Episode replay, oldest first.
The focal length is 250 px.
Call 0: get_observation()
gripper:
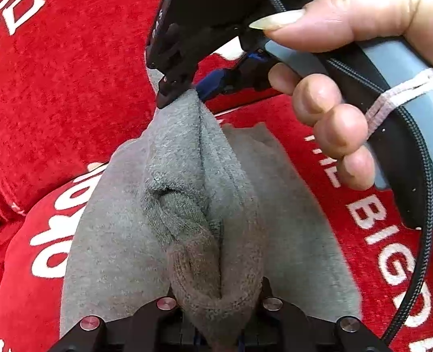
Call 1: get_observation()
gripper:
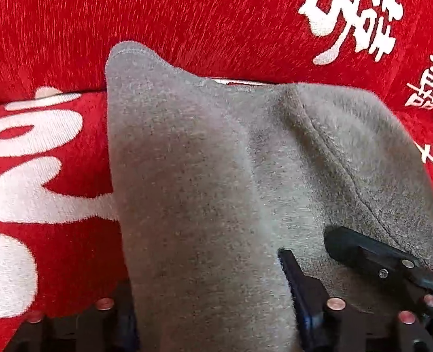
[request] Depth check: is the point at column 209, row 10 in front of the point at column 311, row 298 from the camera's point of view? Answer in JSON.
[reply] {"result": false}
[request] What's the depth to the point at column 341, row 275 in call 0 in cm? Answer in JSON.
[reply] {"result_cm": 13.6}
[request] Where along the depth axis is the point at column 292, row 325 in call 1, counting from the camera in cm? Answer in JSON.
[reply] {"result_cm": 6.8}
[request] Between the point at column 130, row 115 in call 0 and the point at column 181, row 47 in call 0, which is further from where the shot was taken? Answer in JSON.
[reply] {"result": "point at column 130, row 115 in call 0"}
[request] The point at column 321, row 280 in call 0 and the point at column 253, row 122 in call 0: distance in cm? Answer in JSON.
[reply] {"result_cm": 26.2}
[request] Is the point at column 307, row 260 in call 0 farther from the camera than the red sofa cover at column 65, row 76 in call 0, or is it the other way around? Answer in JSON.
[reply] {"result": "red sofa cover at column 65, row 76 in call 0"}
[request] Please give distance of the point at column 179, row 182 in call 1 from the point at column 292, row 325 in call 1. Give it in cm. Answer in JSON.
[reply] {"result_cm": 6.5}
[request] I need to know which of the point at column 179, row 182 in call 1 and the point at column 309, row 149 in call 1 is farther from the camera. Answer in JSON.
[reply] {"result": "point at column 309, row 149 in call 1"}
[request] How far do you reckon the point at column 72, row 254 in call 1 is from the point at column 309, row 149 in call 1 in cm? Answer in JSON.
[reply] {"result_cm": 15.4}
